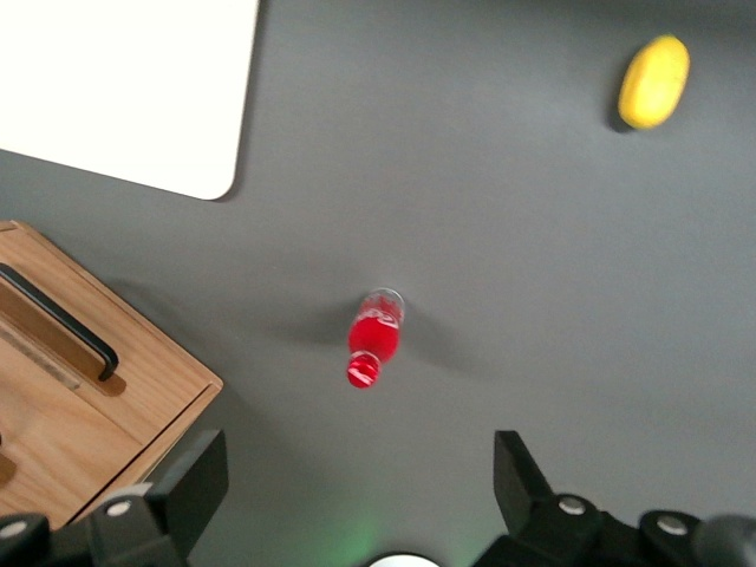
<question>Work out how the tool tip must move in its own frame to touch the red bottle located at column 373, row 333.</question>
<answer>0.1 cm to the left, then 3.5 cm down, then 30.1 cm forward</answer>
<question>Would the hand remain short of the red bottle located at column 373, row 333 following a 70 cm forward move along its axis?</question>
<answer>no</answer>
